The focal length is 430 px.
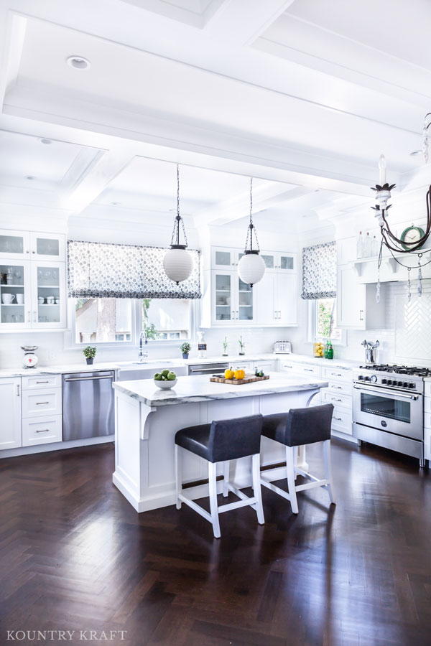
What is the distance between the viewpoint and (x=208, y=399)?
3.42 metres

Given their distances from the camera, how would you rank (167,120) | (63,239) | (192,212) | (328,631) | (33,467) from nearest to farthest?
1. (328,631)
2. (167,120)
3. (33,467)
4. (63,239)
5. (192,212)

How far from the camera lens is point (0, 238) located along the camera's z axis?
5.04 m

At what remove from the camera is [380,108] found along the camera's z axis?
3.11m

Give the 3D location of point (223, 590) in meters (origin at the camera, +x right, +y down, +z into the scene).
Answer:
(0.05, 1.54, 2.47)

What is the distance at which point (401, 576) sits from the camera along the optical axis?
8.54 feet

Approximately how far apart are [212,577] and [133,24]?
121 inches

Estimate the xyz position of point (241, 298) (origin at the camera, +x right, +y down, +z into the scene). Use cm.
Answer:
(41, -37, 670)

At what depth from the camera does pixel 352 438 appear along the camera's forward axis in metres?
5.40

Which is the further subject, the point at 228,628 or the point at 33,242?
the point at 33,242

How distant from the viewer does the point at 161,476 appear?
3559 mm

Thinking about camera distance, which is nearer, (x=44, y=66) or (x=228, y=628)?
(x=228, y=628)

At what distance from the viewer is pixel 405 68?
2.66m

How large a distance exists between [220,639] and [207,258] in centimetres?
502

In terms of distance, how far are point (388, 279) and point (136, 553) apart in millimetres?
3933

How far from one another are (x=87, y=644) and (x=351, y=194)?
4.33m

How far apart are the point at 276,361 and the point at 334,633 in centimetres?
476

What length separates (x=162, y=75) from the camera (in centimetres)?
268

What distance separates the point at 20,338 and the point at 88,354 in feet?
2.79

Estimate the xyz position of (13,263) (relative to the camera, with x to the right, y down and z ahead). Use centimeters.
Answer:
(-239, -71, 509)

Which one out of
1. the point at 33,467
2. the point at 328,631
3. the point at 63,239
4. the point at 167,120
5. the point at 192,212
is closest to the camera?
the point at 328,631

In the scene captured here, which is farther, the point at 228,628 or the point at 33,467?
the point at 33,467

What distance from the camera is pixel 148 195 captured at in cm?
545
